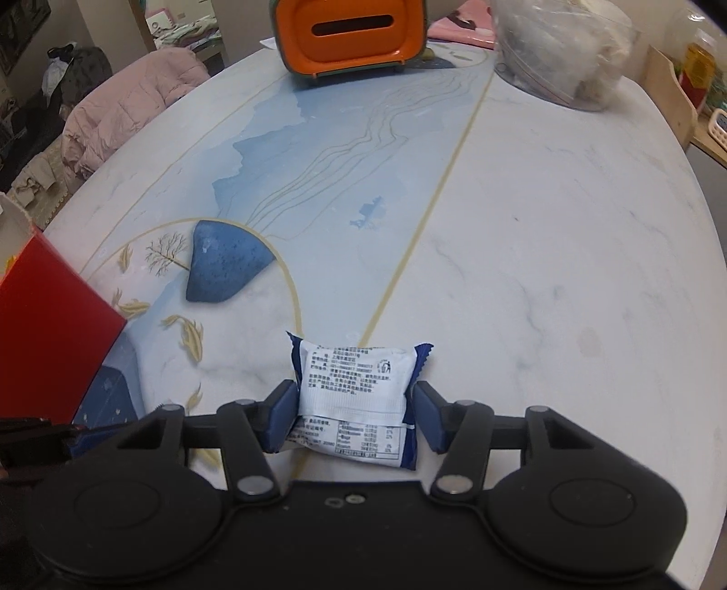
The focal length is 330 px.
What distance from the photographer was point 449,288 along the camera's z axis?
0.669 feet

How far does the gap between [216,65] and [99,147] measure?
2518mm

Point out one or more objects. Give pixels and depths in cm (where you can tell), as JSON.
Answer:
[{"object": "clear plastic bag", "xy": [563, 50]}, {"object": "pink jacket", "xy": [121, 109], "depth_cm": 65.2}, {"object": "oval marble table", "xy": [545, 227], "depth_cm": 22.1}, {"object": "blue-and-white snack packet", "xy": [356, 389], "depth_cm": 14.6}]

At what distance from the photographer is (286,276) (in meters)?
0.222

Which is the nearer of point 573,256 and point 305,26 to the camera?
point 573,256

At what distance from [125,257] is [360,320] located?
22.8 cm

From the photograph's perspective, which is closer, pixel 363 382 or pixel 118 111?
pixel 363 382

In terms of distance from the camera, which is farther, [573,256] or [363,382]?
[573,256]

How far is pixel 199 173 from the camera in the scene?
0.990 ft

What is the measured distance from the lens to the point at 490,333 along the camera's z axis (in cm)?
18.6

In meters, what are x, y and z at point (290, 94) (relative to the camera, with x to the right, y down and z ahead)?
(-0.086, -0.279, 0.370)

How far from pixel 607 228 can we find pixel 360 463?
25.5 cm

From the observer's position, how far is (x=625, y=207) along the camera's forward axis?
225 mm

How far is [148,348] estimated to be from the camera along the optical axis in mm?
206

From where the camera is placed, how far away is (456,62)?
1.286 ft

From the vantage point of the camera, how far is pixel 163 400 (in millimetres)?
187

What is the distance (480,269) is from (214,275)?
0.184 m

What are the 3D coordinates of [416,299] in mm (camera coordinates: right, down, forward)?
(36, -6, 203)
